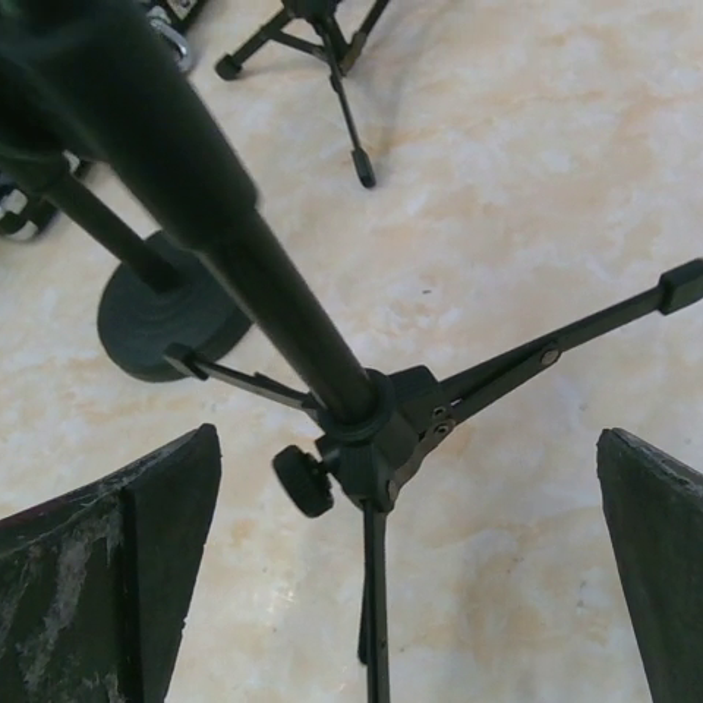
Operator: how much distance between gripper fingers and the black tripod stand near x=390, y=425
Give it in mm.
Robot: 20 mm.
